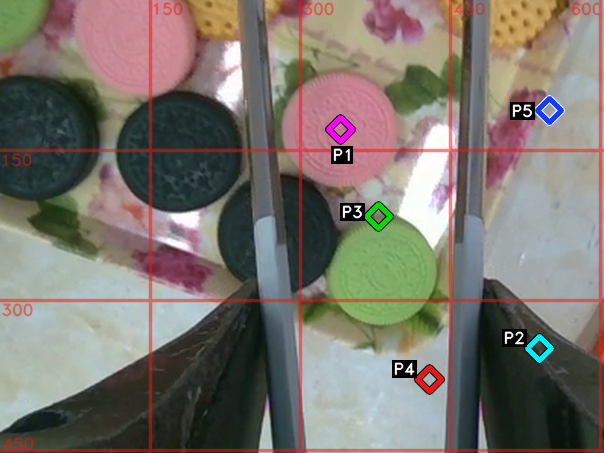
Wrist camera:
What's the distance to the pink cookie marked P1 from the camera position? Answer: The range from the camera to the pink cookie marked P1 is 25.5 cm.
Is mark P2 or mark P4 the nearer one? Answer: From the camera's viewpoint, the closer of mark P2 and mark P4 is mark P2.
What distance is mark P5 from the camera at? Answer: Relative to the camera, mark P5 sits at a depth of 26.2 cm.
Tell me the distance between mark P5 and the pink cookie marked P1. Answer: The distance from mark P5 to the pink cookie marked P1 is 8.9 cm.
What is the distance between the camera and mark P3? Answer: Mark P3 sits 26.7 cm from the camera.
